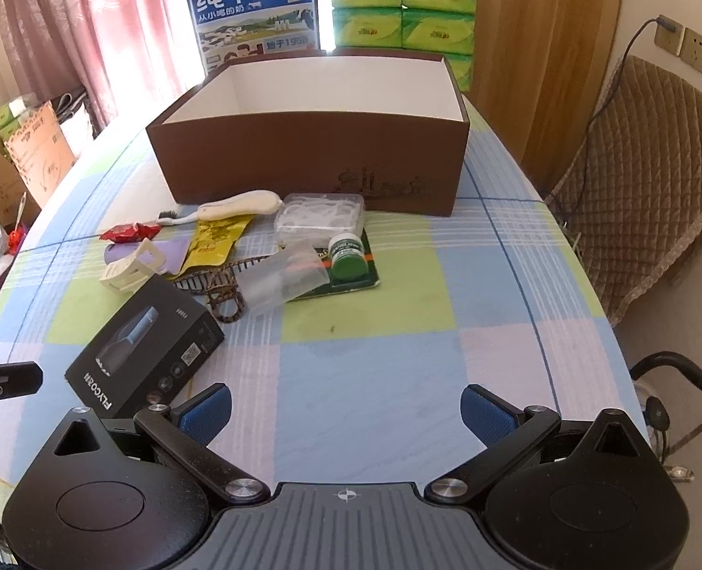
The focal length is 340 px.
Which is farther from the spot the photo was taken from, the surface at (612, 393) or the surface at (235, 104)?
The surface at (235, 104)
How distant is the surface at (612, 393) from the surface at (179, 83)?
1.801m
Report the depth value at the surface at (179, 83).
1.290m
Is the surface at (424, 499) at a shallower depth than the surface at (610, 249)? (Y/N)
Y
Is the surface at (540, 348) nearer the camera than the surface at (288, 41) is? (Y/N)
Y
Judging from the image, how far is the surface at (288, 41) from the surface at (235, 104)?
0.164m
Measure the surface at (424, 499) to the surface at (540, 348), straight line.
0.261m
